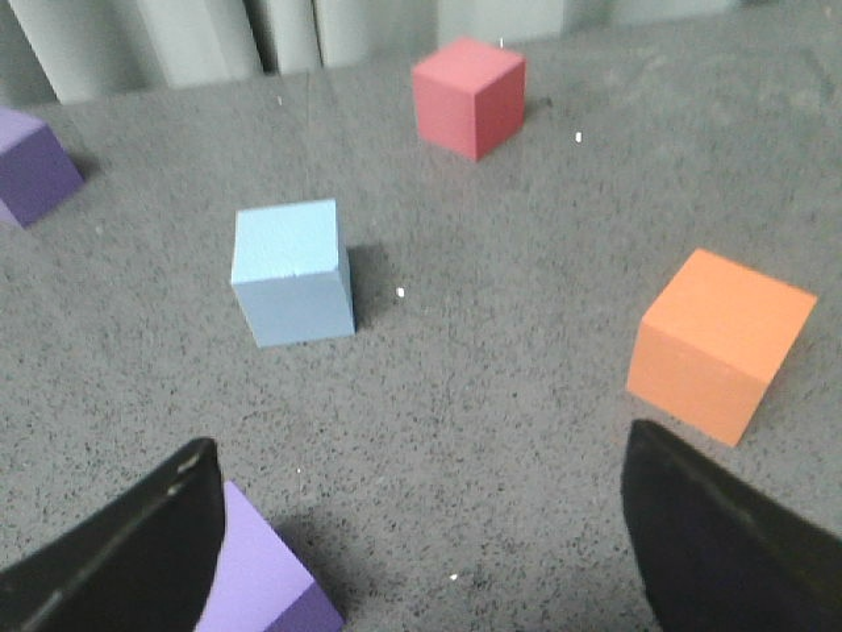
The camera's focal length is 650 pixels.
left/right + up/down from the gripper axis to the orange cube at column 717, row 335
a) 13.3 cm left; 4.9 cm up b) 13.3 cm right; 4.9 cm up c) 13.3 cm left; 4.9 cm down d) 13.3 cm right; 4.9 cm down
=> d
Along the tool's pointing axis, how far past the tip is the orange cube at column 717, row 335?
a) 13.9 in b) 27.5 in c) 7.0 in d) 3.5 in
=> c
